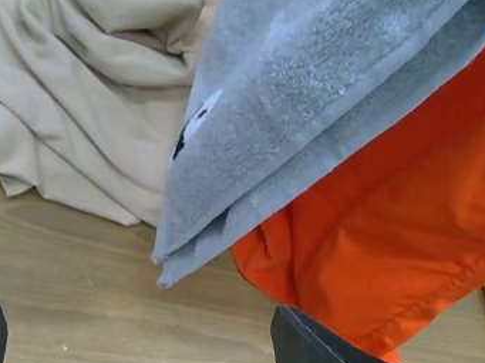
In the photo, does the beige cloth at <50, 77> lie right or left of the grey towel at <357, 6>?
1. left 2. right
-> 1
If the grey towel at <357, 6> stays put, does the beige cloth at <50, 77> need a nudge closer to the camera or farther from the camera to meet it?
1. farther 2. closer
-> 2
